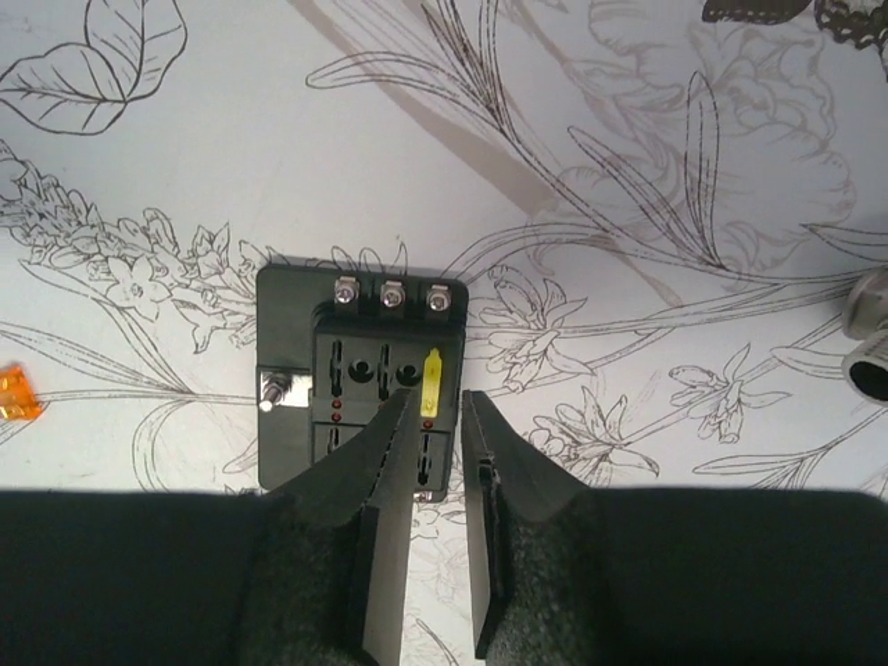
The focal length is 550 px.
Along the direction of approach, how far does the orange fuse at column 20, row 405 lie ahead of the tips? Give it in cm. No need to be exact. Roughly 2 centimetres ahead of the tips.
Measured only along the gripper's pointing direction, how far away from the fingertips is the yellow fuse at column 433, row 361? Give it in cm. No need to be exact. Approximately 2 centimetres.
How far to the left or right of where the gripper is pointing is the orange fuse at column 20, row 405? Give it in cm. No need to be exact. My estimate is 15 centimetres to the left.
